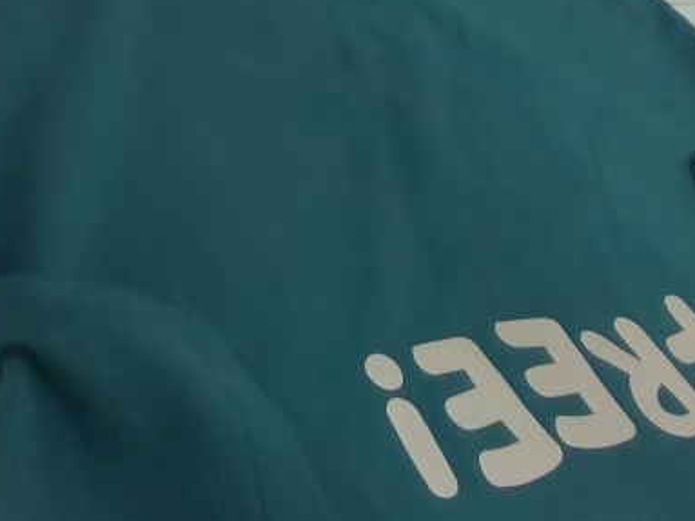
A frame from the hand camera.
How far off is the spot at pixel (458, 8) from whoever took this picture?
Looking through the camera, the spot at pixel (458, 8) is about 52.9cm away.
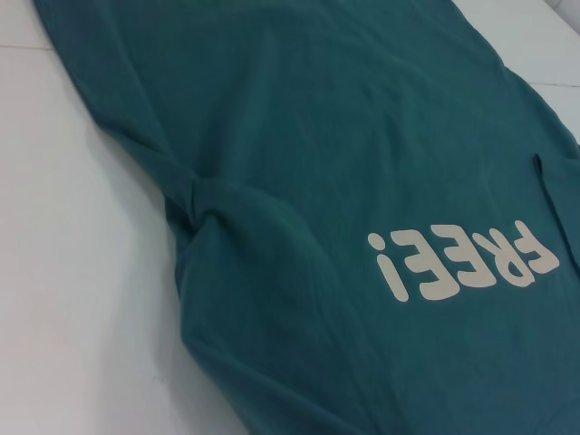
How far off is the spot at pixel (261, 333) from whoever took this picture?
Looking through the camera, the spot at pixel (261, 333) is about 27.7cm away.
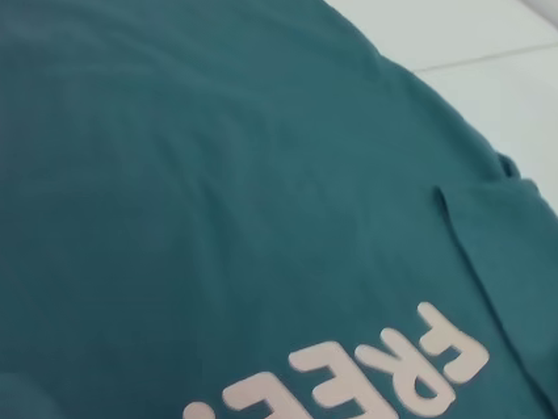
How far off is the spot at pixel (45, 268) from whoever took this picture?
Looking through the camera, the spot at pixel (45, 268) is about 36.0cm away.
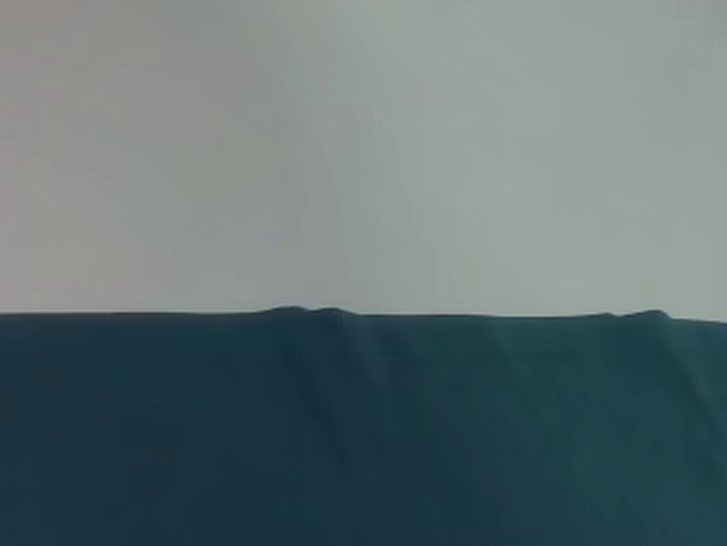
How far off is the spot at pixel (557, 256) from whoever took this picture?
Looking through the camera, the spot at pixel (557, 256) is about 66.8cm away.
